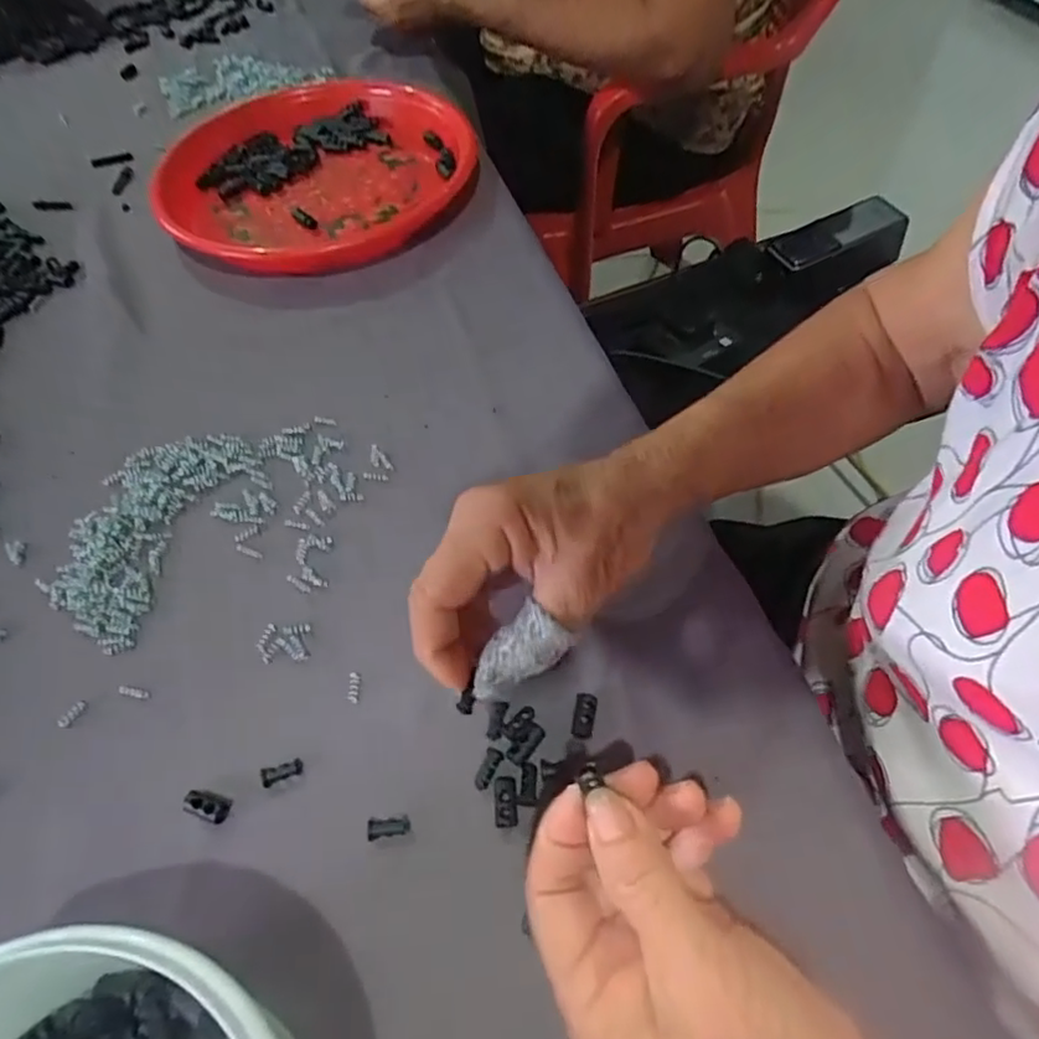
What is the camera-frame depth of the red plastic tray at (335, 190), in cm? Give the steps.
Edges: (155, 219), (478, 138)
True span across the line of sight ≈ 26.8 cm
Apparent span = √((478 - 155)² + (219 - 138)²) = 333 px
Focal length ≈ 700 px
Distance = focal length · true span / apparent span = 700 · 26.8 / 333 = 56.3 cm
